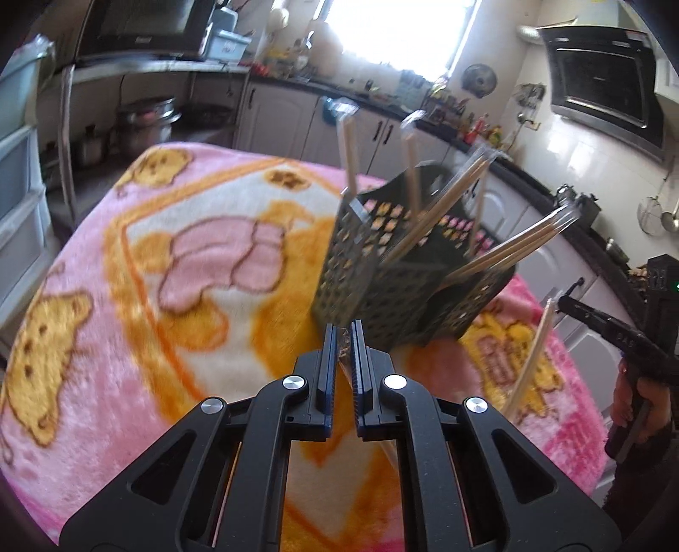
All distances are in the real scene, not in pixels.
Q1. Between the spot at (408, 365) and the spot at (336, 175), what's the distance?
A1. approximately 454 mm

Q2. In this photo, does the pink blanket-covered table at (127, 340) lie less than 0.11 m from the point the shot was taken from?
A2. no

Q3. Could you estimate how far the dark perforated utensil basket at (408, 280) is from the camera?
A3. approximately 174 mm

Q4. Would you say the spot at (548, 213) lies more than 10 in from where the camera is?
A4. yes

